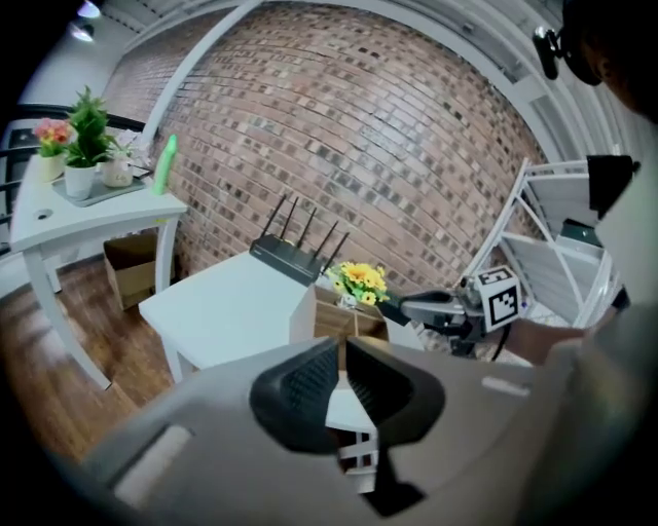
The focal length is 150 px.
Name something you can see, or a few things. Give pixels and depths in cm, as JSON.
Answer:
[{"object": "container", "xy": [334, 316], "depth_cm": 29.2}]

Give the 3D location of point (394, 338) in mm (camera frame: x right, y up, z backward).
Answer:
(227, -281, -513)

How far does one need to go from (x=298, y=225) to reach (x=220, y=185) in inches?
18.74

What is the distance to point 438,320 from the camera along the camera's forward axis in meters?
0.205

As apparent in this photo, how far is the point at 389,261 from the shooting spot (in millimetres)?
712

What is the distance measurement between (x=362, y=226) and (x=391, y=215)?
0.458 ft

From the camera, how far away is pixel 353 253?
2.337ft

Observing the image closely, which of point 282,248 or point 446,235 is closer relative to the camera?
point 282,248

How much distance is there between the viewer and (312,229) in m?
0.691

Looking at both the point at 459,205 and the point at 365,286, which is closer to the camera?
the point at 365,286

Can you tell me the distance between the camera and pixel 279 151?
1.942 ft

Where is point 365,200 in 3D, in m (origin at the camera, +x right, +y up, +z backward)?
(0.144, 0.267, -0.640)

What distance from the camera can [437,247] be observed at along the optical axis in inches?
26.57

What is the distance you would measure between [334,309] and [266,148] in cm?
75.1

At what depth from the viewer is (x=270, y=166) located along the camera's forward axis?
2.015 feet

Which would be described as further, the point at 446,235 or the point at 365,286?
the point at 446,235

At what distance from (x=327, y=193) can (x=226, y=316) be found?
23.16 inches

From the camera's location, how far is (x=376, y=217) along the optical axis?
2.157 feet
